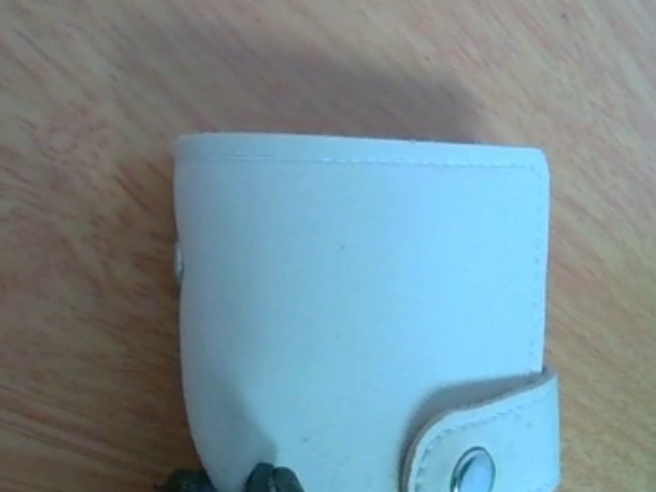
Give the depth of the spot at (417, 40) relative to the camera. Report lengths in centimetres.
13.3 centimetres
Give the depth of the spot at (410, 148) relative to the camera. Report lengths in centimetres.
10.3 centimetres
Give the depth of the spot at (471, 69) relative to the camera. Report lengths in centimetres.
14.5 centimetres
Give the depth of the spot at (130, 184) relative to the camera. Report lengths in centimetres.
9.4 centimetres
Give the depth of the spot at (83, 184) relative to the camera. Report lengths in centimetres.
8.9 centimetres
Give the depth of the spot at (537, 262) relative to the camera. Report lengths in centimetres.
12.8 centimetres
